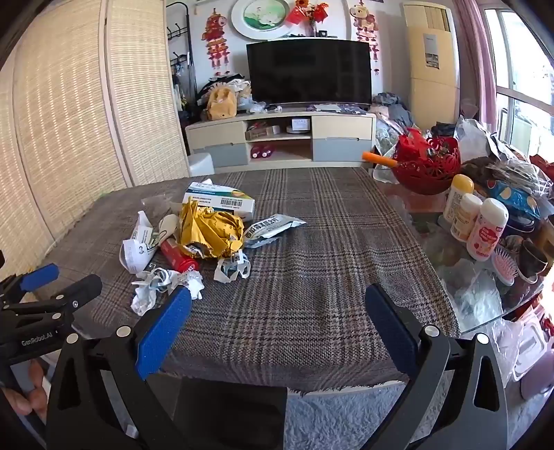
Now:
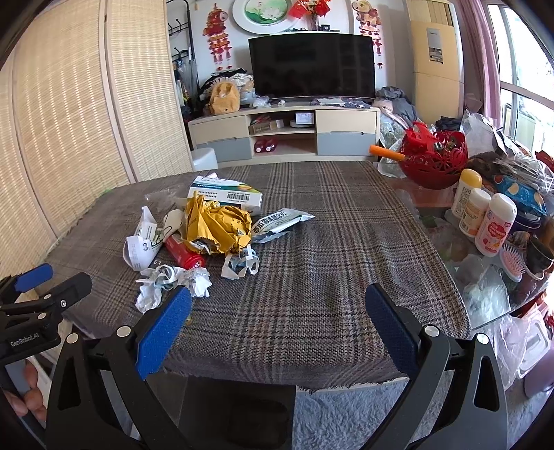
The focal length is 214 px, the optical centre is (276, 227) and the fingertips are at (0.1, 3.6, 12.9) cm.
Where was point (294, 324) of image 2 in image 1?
[283, 326]
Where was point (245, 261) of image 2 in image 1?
[236, 265]
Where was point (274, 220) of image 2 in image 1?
[266, 225]
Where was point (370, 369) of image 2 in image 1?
[358, 371]
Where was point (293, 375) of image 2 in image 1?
[283, 376]
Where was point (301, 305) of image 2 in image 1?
[290, 308]
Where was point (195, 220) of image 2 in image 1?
[189, 225]
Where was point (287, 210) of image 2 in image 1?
[279, 216]
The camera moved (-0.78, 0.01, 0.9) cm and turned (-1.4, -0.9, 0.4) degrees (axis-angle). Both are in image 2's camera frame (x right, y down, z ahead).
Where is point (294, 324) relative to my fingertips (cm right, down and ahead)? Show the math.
Match in image 1: (283, 326)
Lens distortion: small
With the camera's turn undone = (283, 326) rotated by (1.4, 0.9, -0.4) degrees = (287, 320)
Parallax in x = 287 - 294 = -7 px, too small to triangulate
Depth by eye ≈ 21.7 cm
Right of the camera ≈ 2.0 cm
Down from the camera ≈ 10.6 cm
Offset = (right, down, depth) - fingertips = (2.0, 10.6, 21.7) - (0.1, 3.6, 12.9) = (1.9, 7.0, 8.8) cm
Is that point where the fingertips would close? no
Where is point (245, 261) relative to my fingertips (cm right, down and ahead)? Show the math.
Match in image 1: (236, 265)
Lens distortion: small
With the camera's turn undone = (236, 265) rotated by (1.4, 0.9, -0.4) degrees = (240, 260)
Parallax in x = 240 - 245 = -5 px, too small to triangulate
Depth by eye ≈ 26.7 cm
Right of the camera = (x - centre x) × depth / focal length = (245 - 276) × 26.7 / 214 = -3.9 cm
Down from the camera = (y - centre y) × depth / focal length = (261 - 227) × 26.7 / 214 = 4.2 cm
Offset = (right, down, depth) - fingertips = (-3.9, 4.2, 26.7) - (0.1, 3.6, 12.9) = (-4.0, 0.6, 13.8) cm
Is that point where the fingertips would close? no
